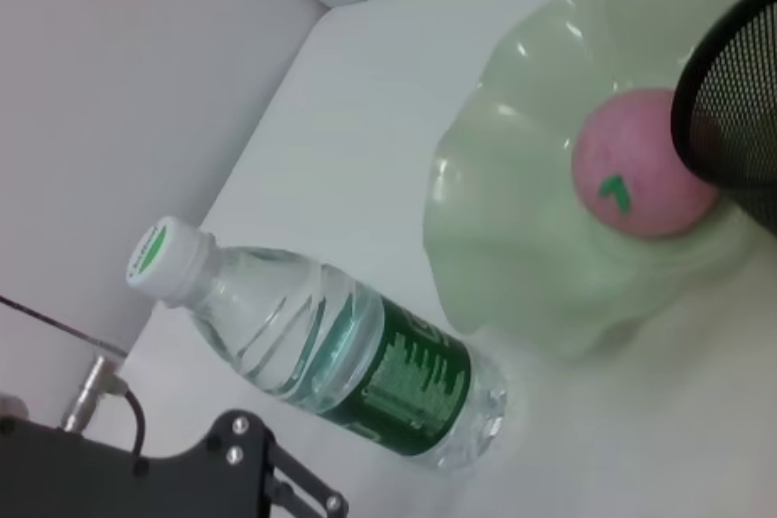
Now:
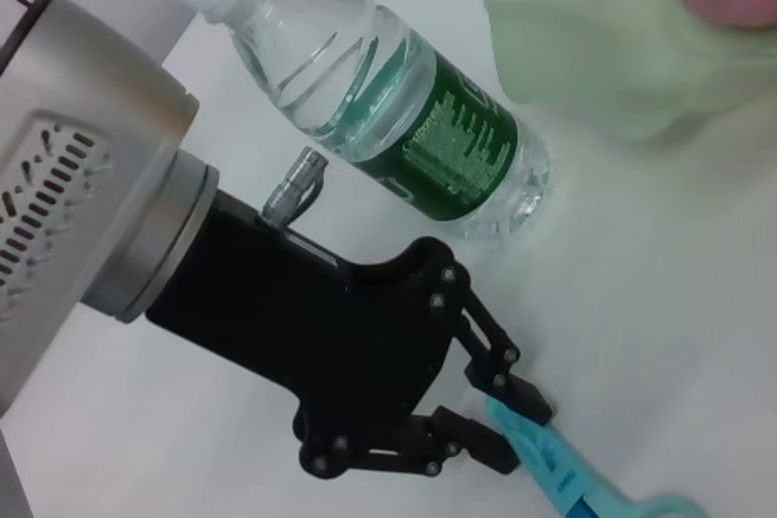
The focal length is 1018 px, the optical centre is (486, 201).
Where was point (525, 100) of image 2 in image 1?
[471, 329]
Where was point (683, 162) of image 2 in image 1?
[624, 366]
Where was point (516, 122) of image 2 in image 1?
[468, 350]
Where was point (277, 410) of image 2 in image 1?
out of view
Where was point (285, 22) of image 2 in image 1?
[239, 295]
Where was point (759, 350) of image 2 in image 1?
out of view
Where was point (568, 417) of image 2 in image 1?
out of view
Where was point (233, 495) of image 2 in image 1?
out of view
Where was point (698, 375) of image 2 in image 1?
out of view
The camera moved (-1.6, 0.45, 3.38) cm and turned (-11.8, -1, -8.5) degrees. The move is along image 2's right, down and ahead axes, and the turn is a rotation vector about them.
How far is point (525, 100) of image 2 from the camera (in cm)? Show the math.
In image 1: (471, 329)
Lens distortion: small
Corrected for the turn = (471, 329) rotated by (11.8, 1, 8.5) degrees = (486, 117)
Disparity in x = 486 - 525 = -39 px
Pixels from centre = 486 - 486 = 0 px
Depth = (focal length * move right - pixels from centre * move ahead) / disparity = (1018 * (-1.6) - 0 * 3.38) / (-39) = (-1628.8 - 0) / (-39) = -1628.8 / (-39) = 41.8 cm
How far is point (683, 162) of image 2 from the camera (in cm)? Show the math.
In image 1: (624, 366)
Lens distortion: small
Corrected for the turn = (624, 366) rotated by (11.8, 1, 8.5) degrees = (630, 175)
Disparity in x = 630 - 683 = -53 px
Pixels from centre = 630 - 486 = 144 px
Depth = (focal length * move right - pixels from centre * move ahead) / disparity = (1018 * (-1.6) - 144 * 3.38) / (-53) = (-1628.8 - 486.72) / (-53) = -2115.52 / (-53) = 39.9 cm
